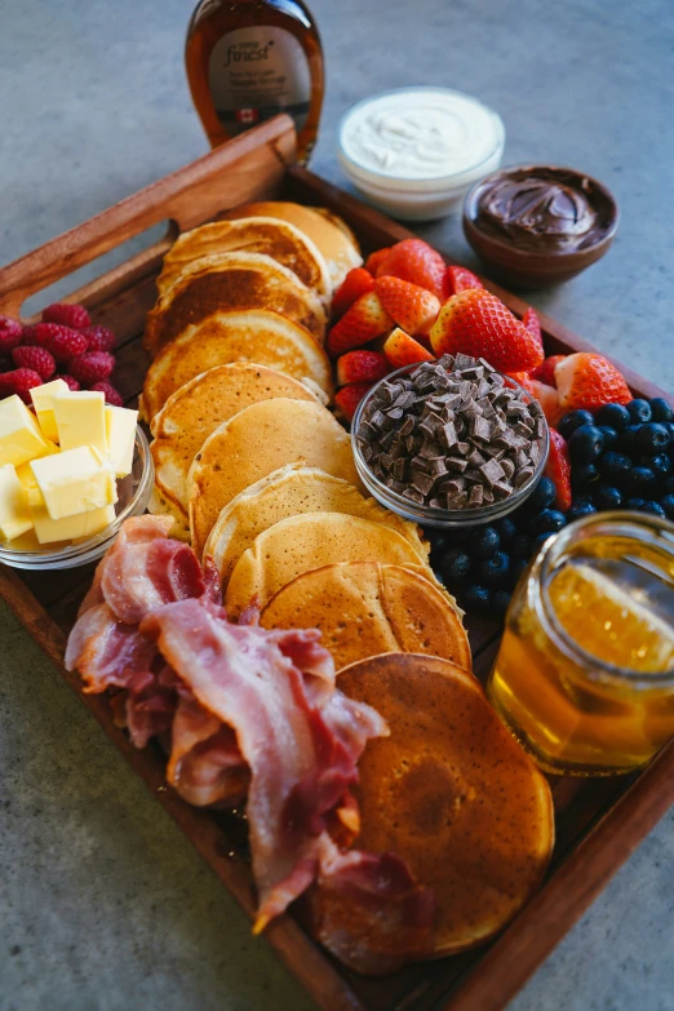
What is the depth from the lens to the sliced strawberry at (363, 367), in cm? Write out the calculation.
Opposite edges: (336, 370), (389, 365)
True size across the line of sight ≈ 2.7 cm
Apparent size = √((389 − 336)² + (370 − 365)²) = 53 px
Focal length ≈ 1000 px
Depth = focal length × true size ÷ apparent size = 1000 × 2.7 ÷ 53 = 50.9 cm
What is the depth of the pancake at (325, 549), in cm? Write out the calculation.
Opposite edges: (224, 598), (421, 557)
True size across the line of sight ≈ 8.9 cm
Apparent size = √((421 − 224)² + (598 − 557)²) = 201 px
Depth = focal length × true size ÷ apparent size = 1000 × 8.9 ÷ 201 = 44.3 cm
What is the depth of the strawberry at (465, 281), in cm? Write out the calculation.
Opposite edges: (448, 282), (482, 282)
True size across the line of sight ≈ 1.8 cm
Apparent size = 482 − 448 = 34 px
Depth = focal length × true size ÷ apparent size = 1000 × 1.8 ÷ 34 = 52.9 cm
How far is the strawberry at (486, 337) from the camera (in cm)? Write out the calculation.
Opposite edges: (431, 328), (543, 358)
True size across the line of sight ≈ 5.7 cm
Apparent size = √((543 − 431)² + (358 − 328)²) = 116 px
Depth = focal length × true size ÷ apparent size = 1000 × 5.7 ÷ 116 = 49.1 cm
